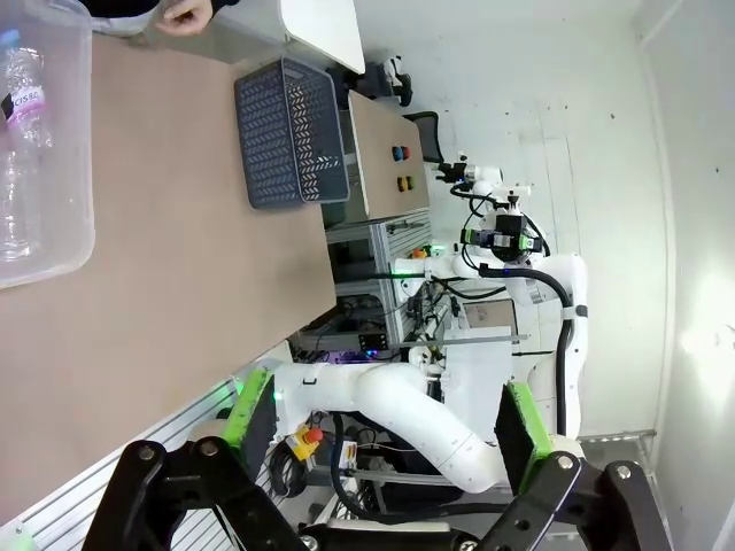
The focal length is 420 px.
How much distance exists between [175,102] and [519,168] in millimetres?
3032

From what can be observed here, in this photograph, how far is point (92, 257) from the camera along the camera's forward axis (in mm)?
478

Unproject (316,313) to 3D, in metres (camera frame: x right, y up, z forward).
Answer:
(-0.126, -0.080, 1.021)

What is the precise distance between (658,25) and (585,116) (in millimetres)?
1022

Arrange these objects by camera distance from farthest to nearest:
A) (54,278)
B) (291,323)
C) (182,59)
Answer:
(291,323)
(182,59)
(54,278)

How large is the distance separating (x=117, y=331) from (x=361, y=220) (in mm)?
1569

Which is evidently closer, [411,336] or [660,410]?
[411,336]

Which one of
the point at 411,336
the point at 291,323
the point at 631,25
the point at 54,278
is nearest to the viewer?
the point at 54,278

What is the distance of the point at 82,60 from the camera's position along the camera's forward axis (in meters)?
0.444

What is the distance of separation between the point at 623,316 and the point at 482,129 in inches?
77.25

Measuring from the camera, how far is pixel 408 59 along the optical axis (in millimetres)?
3287

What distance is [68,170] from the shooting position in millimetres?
442

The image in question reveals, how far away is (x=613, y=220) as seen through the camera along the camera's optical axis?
2.913m

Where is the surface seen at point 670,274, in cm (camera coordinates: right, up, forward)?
(247.6, 5.3, 277.8)

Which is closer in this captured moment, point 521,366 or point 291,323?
point 291,323

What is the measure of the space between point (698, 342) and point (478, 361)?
195.9cm

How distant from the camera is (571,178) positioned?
298.9cm

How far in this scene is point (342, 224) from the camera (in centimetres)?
207.2

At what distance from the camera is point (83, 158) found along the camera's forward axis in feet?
1.523

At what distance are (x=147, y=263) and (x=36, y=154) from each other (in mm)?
240

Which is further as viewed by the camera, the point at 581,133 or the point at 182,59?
the point at 581,133

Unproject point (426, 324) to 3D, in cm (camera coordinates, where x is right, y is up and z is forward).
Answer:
(33.2, -24.0, 230.6)

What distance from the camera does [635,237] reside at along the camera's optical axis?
2858 millimetres
